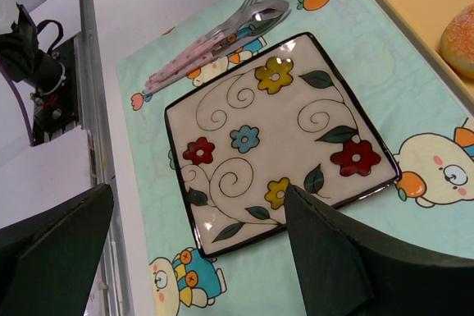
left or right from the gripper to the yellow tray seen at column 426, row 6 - Right.
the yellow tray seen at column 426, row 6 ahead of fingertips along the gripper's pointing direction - 26.7 centimetres.
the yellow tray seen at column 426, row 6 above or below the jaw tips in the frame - Above.
